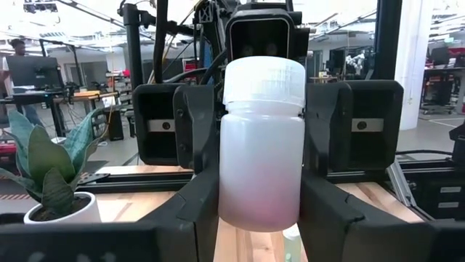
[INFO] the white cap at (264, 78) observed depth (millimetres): 81
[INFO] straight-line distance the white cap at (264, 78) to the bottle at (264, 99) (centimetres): 0.7
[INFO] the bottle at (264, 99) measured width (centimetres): 3.0
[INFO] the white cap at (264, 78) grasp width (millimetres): 16
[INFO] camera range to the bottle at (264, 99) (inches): 3.2
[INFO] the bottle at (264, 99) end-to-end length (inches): 2.4
